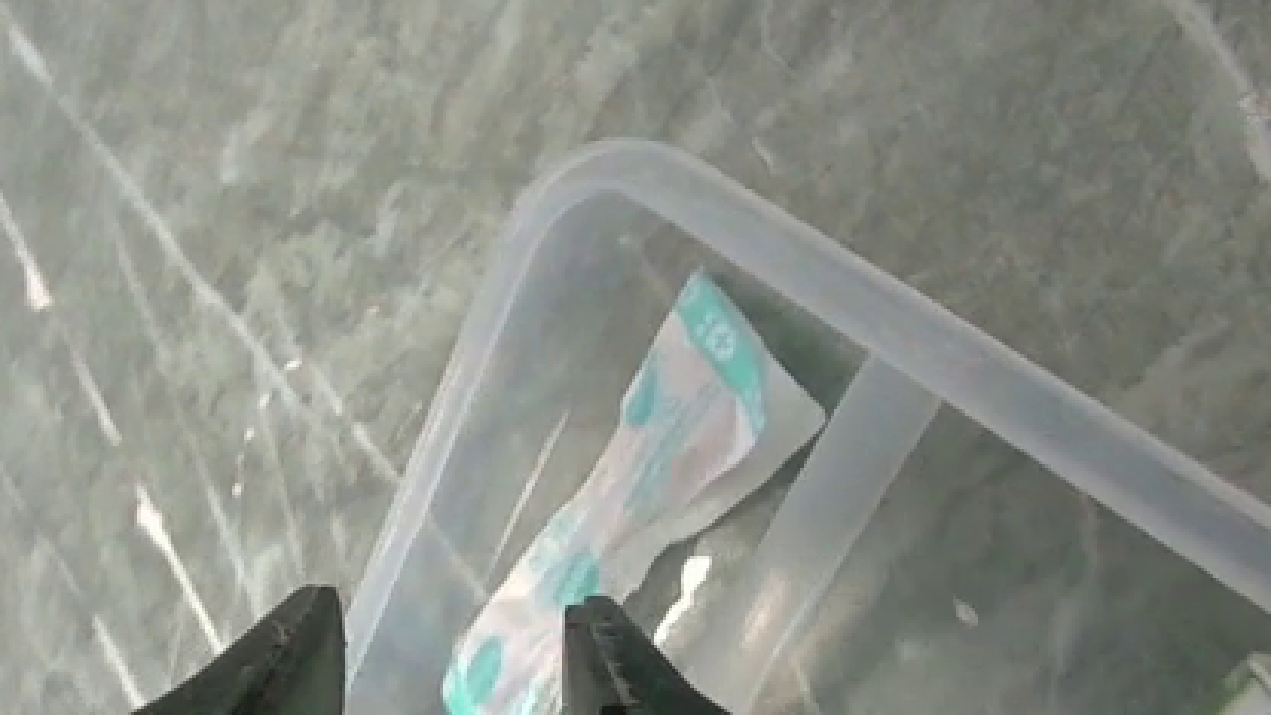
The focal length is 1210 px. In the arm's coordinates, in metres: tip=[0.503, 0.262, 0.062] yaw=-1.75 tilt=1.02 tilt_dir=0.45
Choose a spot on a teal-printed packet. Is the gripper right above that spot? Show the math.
Teal-printed packet: at (710, 414)
Spot straight below the gripper: (689, 559)
Offset right in the image: about 0.004 m
Offset up in the image: about 0.022 m
Image right, in the arm's axes = (cos(yaw), sin(yaw)) = (cos(-1.75), sin(-1.75)) = (-0.178, -0.984)
Image up, in the arm's axes = (-sin(yaw), cos(yaw)) = (0.984, -0.178)
Move = offset right * image right + offset up * image up = 0.004 * (-0.178, -0.984) + 0.022 * (0.984, -0.178) = (0.021, -0.008) m
New position = tip + move = (0.503, 0.262) + (0.021, -0.008) = (0.524, 0.254) m
Length of the move = sqrt(0.021^2 + (-0.008)^2) = 0.022 m
Lined up (within 0.02 m)? 0.022 >= 0.02, so no
